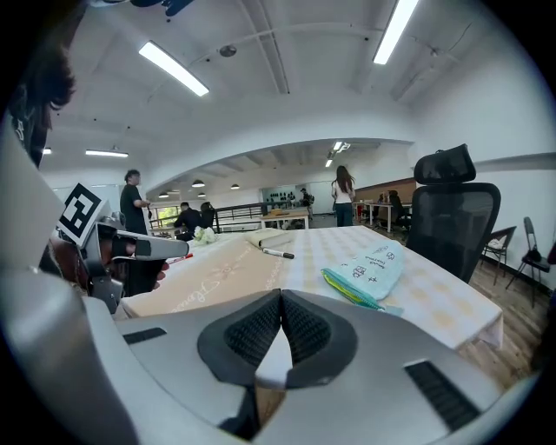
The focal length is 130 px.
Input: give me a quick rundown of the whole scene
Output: A gripper faces a table with a checkered cloth, holding a sheet of brown paper, a marker and a light teal pouch. A black mesh office chair sits to the right, and another gripper-like device with a black-and-white square tag is on the left. Behind the table is a big white room with strip lights and several people standing or sitting.
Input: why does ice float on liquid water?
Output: Ice is less dense than liquid water because its molecules sit in a more open crystal structure.
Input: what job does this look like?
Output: Handling stationery on a table, possibly packing a pouch
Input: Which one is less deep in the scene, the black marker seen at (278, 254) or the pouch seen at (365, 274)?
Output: pouch
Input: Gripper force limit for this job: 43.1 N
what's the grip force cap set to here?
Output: The grip force is capped at 43.1 N.
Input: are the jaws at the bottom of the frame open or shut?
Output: The two dark jaws look closed, with their tips together.
